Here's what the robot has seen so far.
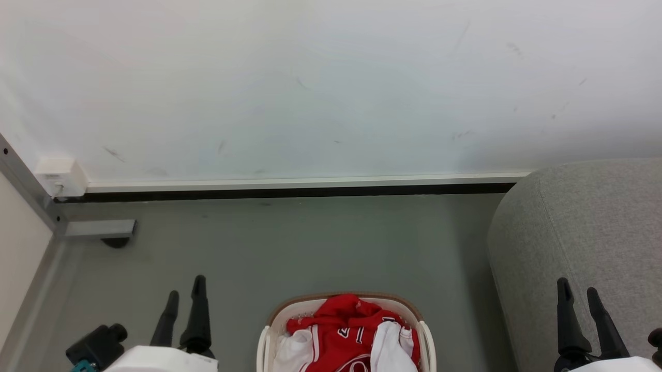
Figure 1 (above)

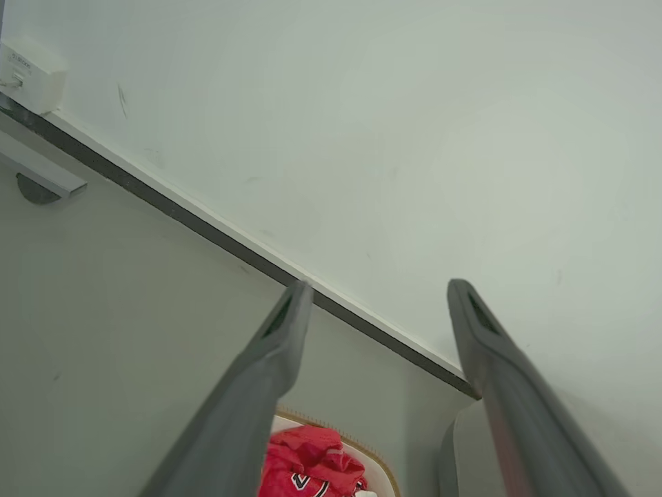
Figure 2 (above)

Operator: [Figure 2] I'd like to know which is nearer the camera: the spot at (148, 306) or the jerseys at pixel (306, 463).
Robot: jerseys at pixel (306, 463)
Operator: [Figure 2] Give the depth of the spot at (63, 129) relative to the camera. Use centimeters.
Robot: 69.7
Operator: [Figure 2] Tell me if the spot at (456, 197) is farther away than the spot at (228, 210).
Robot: No.
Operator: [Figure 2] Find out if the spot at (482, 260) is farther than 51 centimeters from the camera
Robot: Yes.
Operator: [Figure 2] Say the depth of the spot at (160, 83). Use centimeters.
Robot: 63.5
